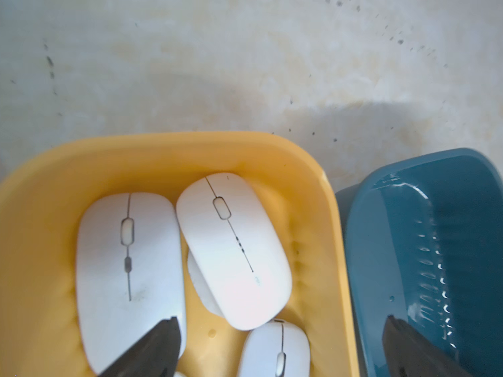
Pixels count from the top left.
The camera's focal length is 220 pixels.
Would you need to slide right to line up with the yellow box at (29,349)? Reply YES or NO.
NO.
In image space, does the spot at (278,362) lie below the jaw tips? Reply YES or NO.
YES.
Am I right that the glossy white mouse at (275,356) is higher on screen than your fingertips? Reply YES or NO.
NO.
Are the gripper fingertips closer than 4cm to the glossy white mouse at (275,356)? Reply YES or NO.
NO.
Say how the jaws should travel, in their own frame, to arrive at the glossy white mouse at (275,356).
Right: 0.1cm, then down: 7.5cm, then forward: 3.0cm.
